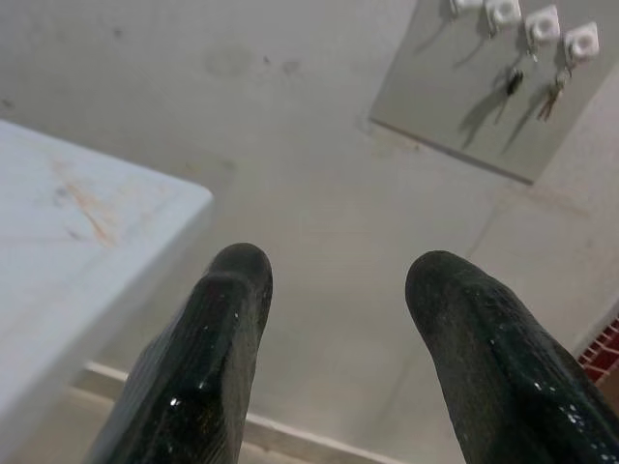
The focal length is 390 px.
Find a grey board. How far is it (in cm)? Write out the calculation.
Pixel: (424, 101)
Edge pixels: (410, 25), (589, 99)
Size in the image = sqrt((589 - 410)**2 + (99 - 25)**2) = 194 px
Actual size ~ 30.0 cm
Distance from the camera = focal length * actual size / size in the image = 390 * 30.0 / 194 = 60.3 cm
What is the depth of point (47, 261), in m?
0.300
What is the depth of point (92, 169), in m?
0.446
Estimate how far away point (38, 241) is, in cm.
31.7
